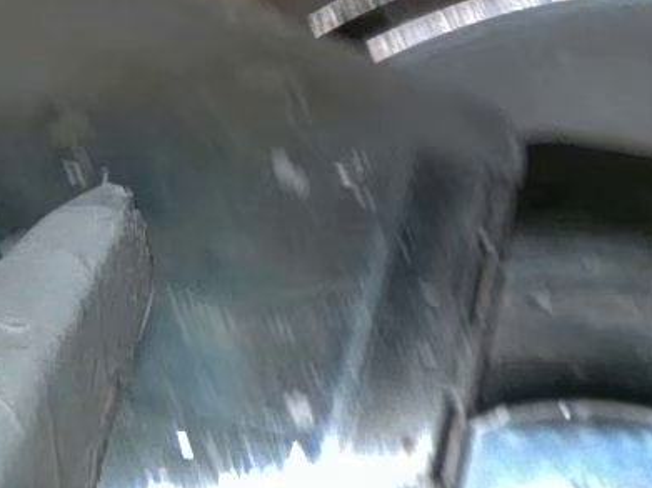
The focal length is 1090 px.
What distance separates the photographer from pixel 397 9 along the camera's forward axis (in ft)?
0.593

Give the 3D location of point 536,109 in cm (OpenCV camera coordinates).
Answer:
(3.5, -2.3, 17.9)

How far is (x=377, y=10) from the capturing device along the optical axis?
180mm

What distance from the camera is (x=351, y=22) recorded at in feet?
0.589

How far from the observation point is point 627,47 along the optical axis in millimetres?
179

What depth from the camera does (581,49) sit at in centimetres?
17.9

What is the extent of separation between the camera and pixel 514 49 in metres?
0.181

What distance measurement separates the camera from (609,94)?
178 millimetres

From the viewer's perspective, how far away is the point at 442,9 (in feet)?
0.596

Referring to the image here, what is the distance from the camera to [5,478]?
8.8cm
